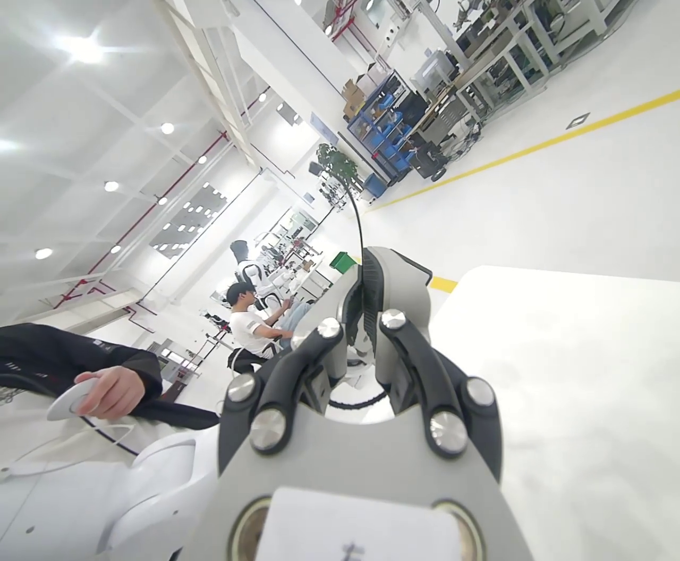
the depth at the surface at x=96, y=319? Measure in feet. Approximately 20.9 ft.
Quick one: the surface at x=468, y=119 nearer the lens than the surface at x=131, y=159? yes
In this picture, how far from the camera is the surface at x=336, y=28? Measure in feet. Somewhere near 22.9 ft.
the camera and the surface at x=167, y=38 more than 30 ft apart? no
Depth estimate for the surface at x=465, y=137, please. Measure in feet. Roughly 12.0 ft from the viewpoint.
